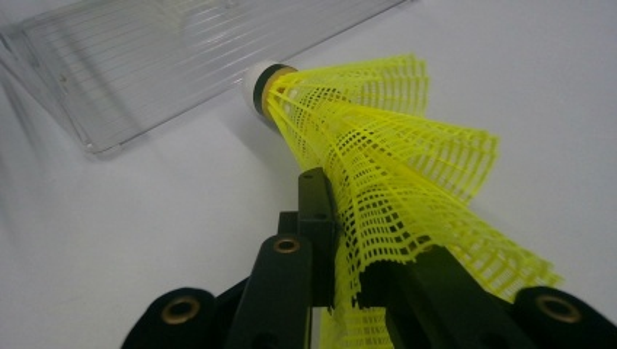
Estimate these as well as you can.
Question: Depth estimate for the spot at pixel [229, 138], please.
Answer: 6.3 in.

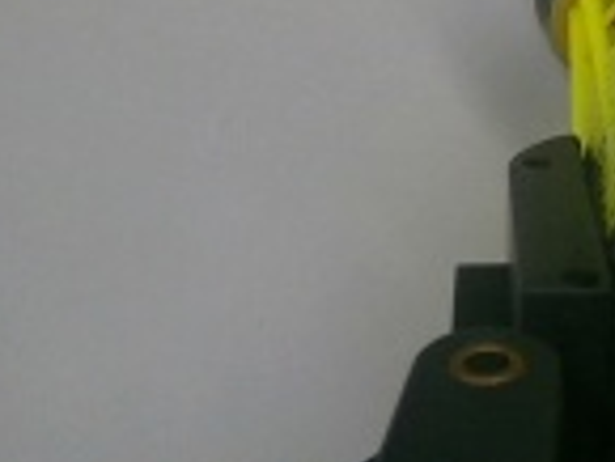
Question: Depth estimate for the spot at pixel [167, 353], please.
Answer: 5.5 in.

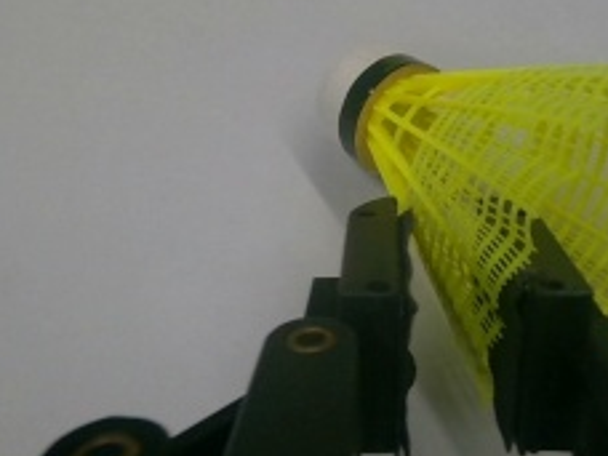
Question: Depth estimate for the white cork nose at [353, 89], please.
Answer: 4.3 in.

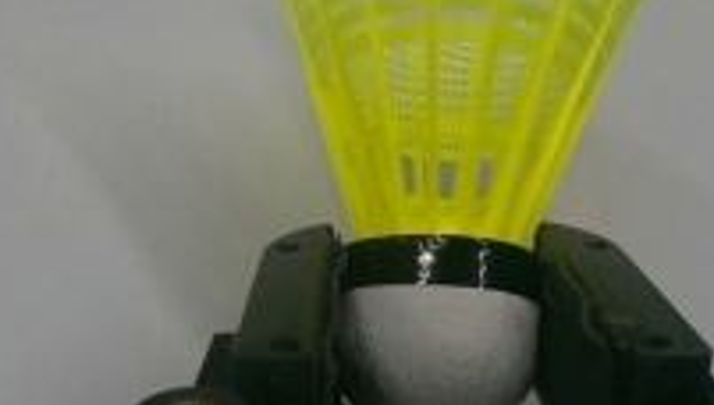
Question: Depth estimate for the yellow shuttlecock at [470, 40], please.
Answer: 3.0 in.

